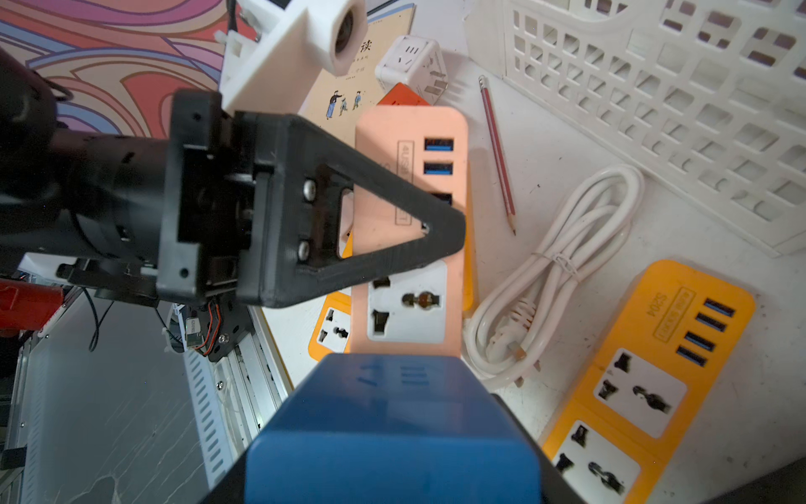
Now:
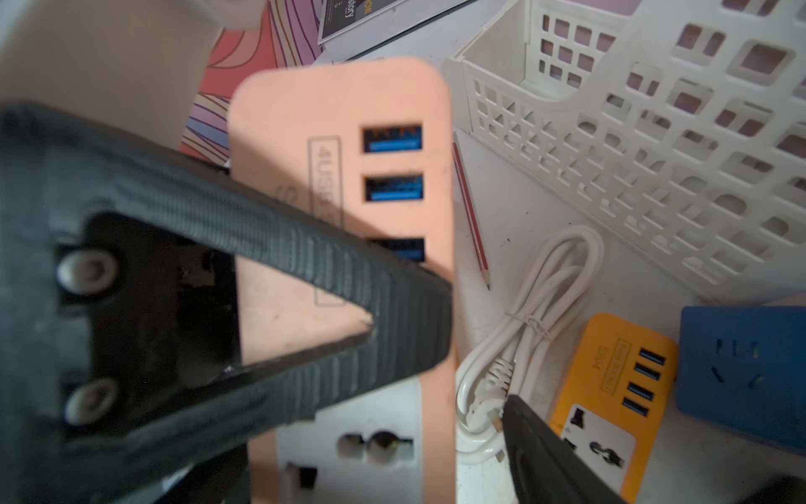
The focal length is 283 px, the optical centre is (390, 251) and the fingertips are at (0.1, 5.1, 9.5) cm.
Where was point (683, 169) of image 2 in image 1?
[748, 83]
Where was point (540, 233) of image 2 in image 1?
[573, 178]
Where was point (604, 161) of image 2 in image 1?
[654, 87]
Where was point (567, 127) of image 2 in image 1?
[615, 51]
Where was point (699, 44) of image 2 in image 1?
out of view
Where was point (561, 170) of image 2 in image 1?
[603, 109]
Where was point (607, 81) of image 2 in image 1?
out of view
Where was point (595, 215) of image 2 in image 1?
[635, 157]
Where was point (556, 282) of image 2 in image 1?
[589, 221]
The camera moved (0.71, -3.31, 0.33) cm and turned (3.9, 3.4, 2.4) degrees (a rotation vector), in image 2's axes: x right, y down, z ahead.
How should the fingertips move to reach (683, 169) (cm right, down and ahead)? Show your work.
Match in image 1: (748, 83)
Lens distortion: small
With the camera's turn undone = (748, 83) rotated by (-3.9, -3.4, -2.4) degrees = (690, 105)
Shift in y = 105 - 169 = -64 px
Pixels from centre = 105 - 251 = -146 px
Depth = (focal length × move down - pixels from centre × move ahead) / shift = (283 × (-3.31) - (-146) × 0.33) / (-64) = (-936.73 - (-48.18)) / (-64) = -888.55 / (-64) = 13.9 cm
Right of the camera ≈ 14.5 cm
Down from the camera ≈ -3.8 cm
From the fingertips = (right, down, depth) - fingertips = (14.5, -3.8, 13.9) - (0.1, 5.1, 9.5) = (14.4, -8.9, 4.4) cm
Between the fingers? no
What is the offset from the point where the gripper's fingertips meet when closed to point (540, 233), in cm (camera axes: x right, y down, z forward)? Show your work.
Match in image 1: (573, 178)
Lens distortion: small, but non-square pixels can throw off triangulation
Depth by eye ≈ 26.2 cm
Right of the camera = (x - centre x) × depth / focal length = (540 - 390) × 26.2 / 283 = 13.9 cm
Down from the camera = (y - centre y) × depth / focal length = (233 - 251) × 26.2 / 283 = -1.7 cm
From the fingertips = (right, down, depth) - fingertips = (13.9, -1.7, 26.2) - (0.1, 5.1, 9.5) = (13.8, -6.8, 16.7) cm
Between the fingers? no
